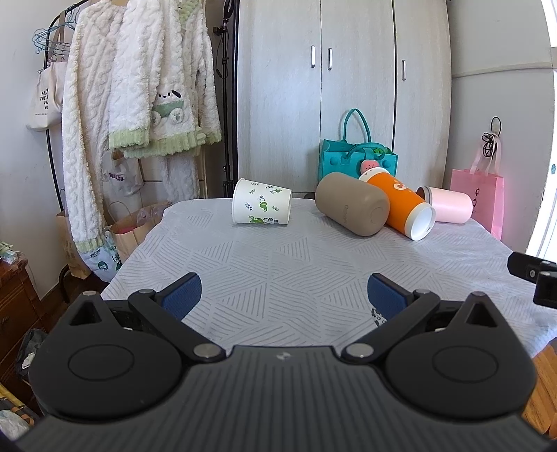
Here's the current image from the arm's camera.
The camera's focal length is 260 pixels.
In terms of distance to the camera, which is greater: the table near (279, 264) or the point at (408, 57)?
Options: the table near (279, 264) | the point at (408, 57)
the point at (408, 57)

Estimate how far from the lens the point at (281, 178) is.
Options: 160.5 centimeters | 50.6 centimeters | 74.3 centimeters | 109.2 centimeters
109.2 centimeters

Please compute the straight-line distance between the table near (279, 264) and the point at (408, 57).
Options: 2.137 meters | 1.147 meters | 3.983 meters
1.147 meters

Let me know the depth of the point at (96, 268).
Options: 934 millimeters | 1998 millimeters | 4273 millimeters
934 millimeters

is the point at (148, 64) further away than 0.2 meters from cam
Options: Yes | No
Yes

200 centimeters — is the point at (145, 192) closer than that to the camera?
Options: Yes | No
Yes

